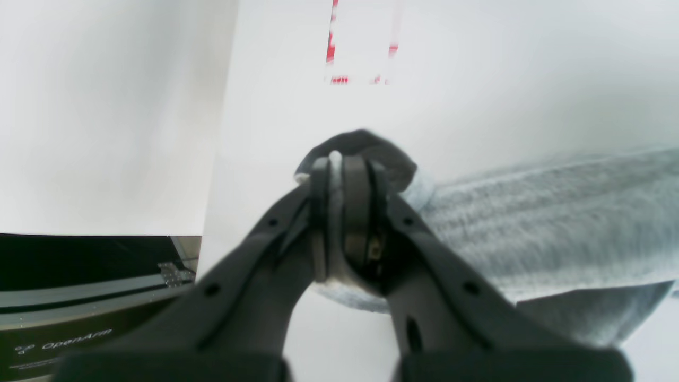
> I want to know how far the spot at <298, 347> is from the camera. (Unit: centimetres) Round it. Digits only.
31
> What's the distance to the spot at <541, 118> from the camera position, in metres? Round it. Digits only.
0.27
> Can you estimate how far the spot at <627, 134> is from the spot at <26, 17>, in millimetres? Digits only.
698
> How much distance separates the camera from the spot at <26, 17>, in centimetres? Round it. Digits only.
37
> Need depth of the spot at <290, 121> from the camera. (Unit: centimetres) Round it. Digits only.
36
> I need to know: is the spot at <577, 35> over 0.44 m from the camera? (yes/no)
No
